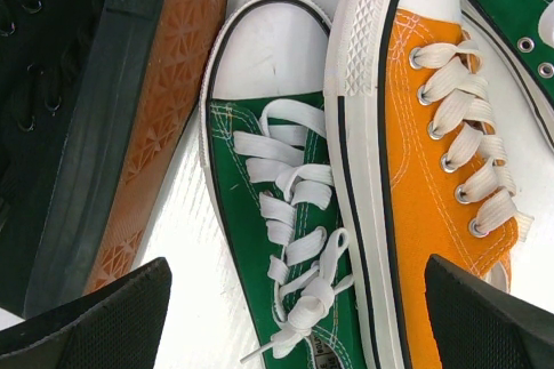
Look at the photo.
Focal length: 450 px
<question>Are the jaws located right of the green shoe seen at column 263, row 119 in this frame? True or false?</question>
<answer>true</answer>
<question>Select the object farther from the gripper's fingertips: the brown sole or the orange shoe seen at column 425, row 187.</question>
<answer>the brown sole</answer>
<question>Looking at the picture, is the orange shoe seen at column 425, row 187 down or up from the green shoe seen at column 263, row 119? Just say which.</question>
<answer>down</answer>
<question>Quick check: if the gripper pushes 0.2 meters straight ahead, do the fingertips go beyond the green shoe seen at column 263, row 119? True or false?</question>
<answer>true</answer>
